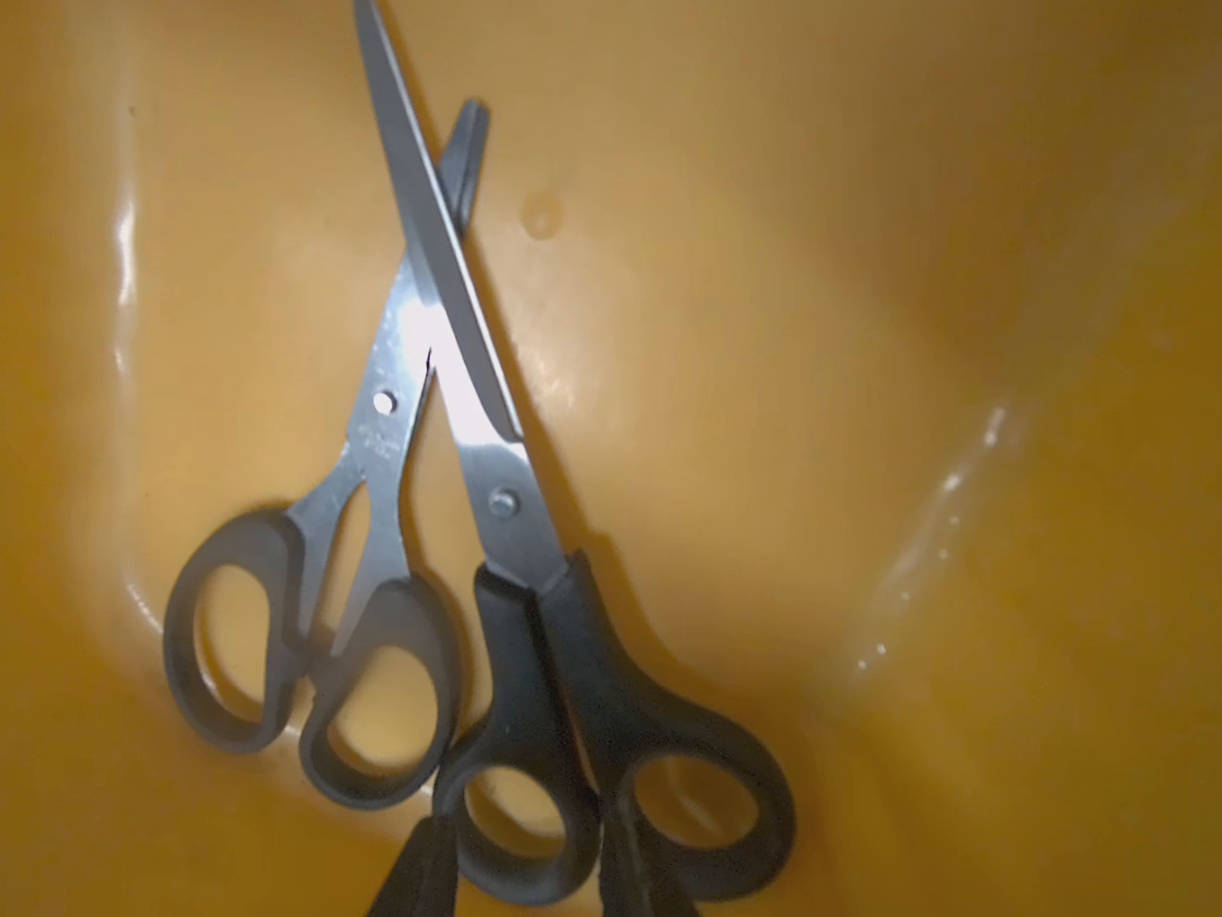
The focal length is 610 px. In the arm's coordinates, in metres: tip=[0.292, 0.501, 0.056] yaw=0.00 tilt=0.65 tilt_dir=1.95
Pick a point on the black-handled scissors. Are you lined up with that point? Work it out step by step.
Black-handled scissors: pixel (275, 543)
Spot straight below the gripper: (563, 793)
Gap right in the picture ≈ -0.054 m
Gap up in the picture ≈ 0.042 m
Picture right, in the arm's axes = (cos(yaw), sin(yaw)) = (cos(0.00), sin(0.00)) = (1.000, 0.000)
Picture up, in the arm's axes = (-sin(yaw), cos(yaw)) = (0.000, 1.000)
Move = gap right × picture right + gap up × picture up = -0.054 × (1.000, 0.000) + 0.042 × (0.000, 1.000) = (-0.054, 0.042) m
Target = tip + move = (0.292, 0.501) + (-0.054, 0.042) = (0.238, 0.543) m
Distance to move = √((-0.054)² + 0.042²) = 0.068 m
Lined up (within 0.02 m)? 0.068 ≥ 0.02, so no
